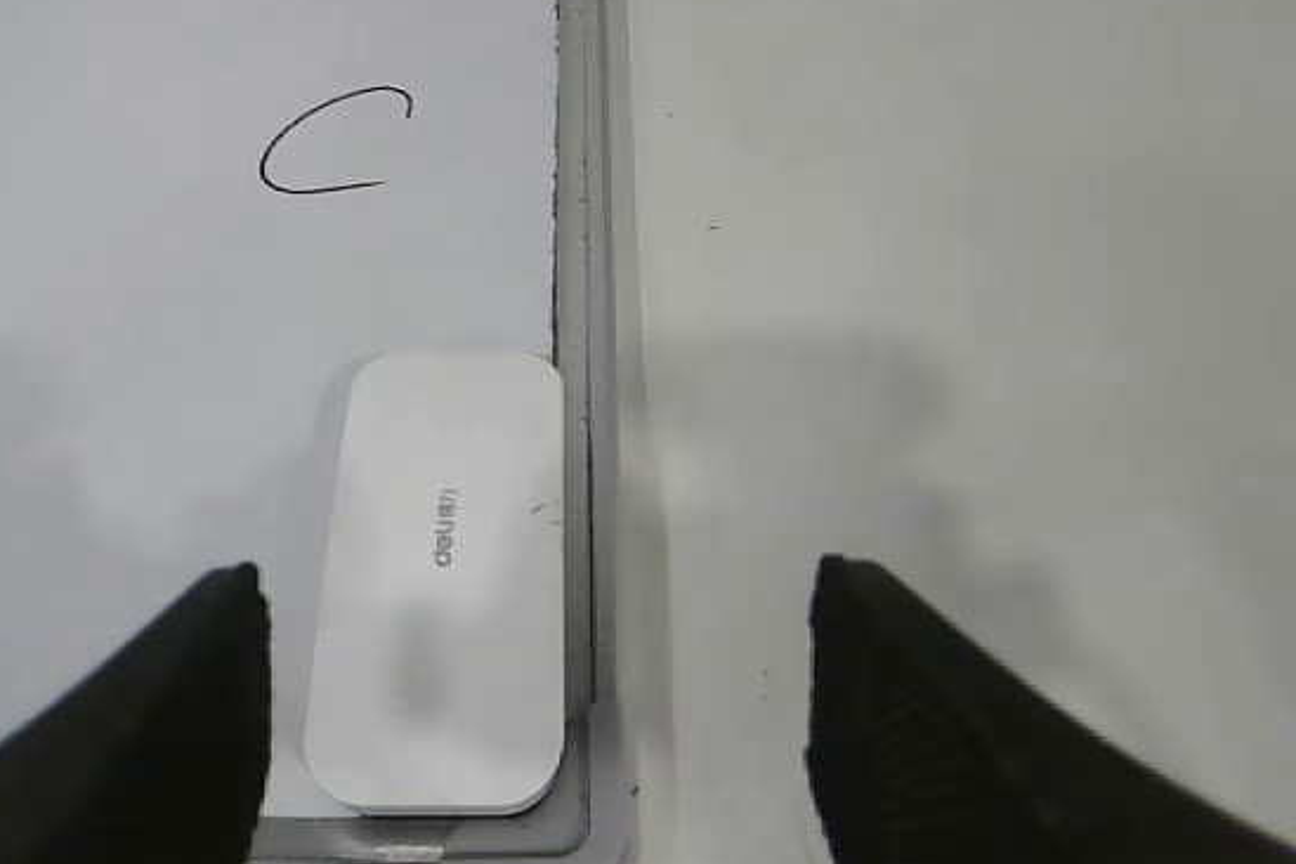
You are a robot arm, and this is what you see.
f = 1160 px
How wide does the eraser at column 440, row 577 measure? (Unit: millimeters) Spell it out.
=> Sixty-one millimetres
